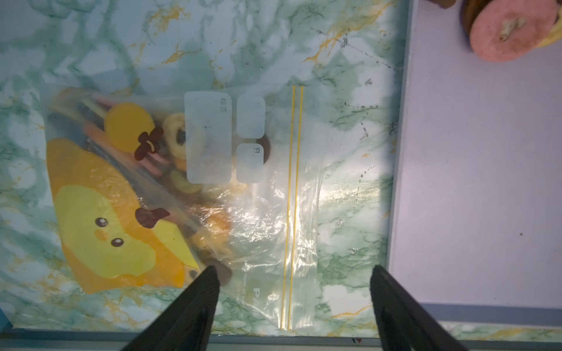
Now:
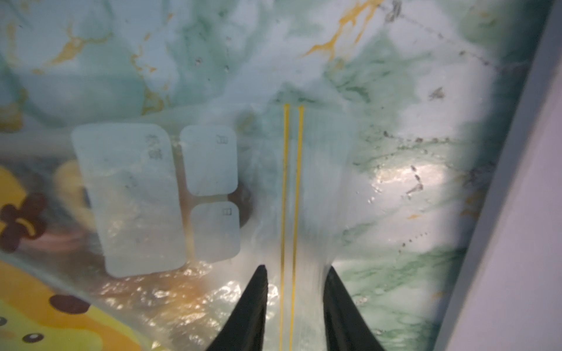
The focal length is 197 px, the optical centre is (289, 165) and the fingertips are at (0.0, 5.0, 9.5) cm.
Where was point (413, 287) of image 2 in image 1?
[371, 208]
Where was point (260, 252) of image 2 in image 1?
[275, 182]
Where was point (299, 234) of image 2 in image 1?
[299, 171]
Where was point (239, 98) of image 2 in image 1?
[268, 83]
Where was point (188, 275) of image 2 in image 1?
[229, 193]
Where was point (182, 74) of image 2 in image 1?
[236, 70]
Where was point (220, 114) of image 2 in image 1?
[257, 90]
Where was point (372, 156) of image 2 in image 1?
[339, 117]
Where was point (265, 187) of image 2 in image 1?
[279, 138]
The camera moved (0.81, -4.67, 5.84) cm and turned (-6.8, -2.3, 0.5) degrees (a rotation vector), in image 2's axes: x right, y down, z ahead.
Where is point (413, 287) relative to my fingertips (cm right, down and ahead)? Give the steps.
Match in image 1: (371, 208)
Lens distortion: small
Corrected for the turn = (371, 208) rotated by (6.8, 2.3, -0.5) degrees = (379, 184)
Shift in y = 184 - 287 = -103 px
Pixels from centre = 184 - 165 = 19 px
Depth = (focal length * move down - pixels from centre * move ahead) / shift = (197 * (-4.67) - 19 * 5.84) / (-103) = (-919.99 - 110.96) / (-103) = -1030.95 / (-103) = 10.0 cm
Right of the camera ≈ 6.2 cm
Down from the camera ≈ 5.8 cm
Offset = (right, down, depth) - fingertips = (6.2, 5.8, 10.0) - (0.0, 5.0, 9.5) = (6.2, 0.8, 0.5) cm
Between the fingers? no
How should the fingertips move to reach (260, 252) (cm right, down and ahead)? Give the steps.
Match in image 1: (275, 182)
Lens distortion: small
Corrected for the turn = (275, 182) rotated by (6.8, 2.3, -0.5) degrees = (283, 159)
Shift in y = 159 - 252 = -93 px
Pixels from centre = 159 - 165 = -6 px
Depth = (focal length * move down - pixels from centre * move ahead) / shift = (197 * (-4.67) - (-6) * 5.84) / (-93) = (-919.99 - (-35.04)) / (-93) = -884.95 / (-93) = 9.5 cm
Right of the camera ≈ -1.4 cm
Down from the camera ≈ 4.0 cm
Offset = (right, down, depth) - fingertips = (-1.4, 4.0, 9.5) - (0.0, 5.0, 9.5) = (-1.4, -1.0, 0.0) cm
Between the fingers? yes
